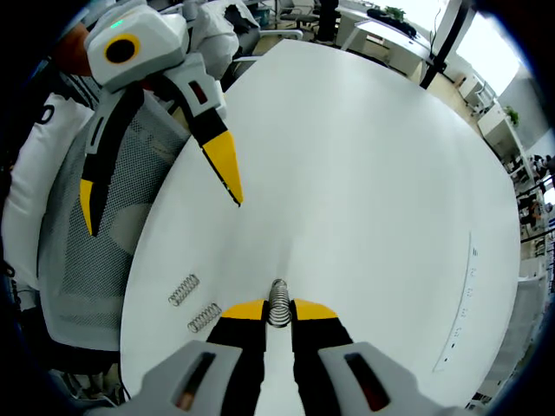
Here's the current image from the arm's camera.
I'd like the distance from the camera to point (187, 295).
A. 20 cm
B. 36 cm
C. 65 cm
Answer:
A.
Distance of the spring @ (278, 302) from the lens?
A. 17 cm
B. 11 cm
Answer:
B.
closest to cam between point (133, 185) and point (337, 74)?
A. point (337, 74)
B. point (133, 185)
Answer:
B.
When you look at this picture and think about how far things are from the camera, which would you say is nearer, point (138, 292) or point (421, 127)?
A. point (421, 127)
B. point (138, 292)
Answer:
B.
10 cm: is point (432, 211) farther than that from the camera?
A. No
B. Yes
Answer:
B.
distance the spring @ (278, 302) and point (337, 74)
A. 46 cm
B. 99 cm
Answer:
A.
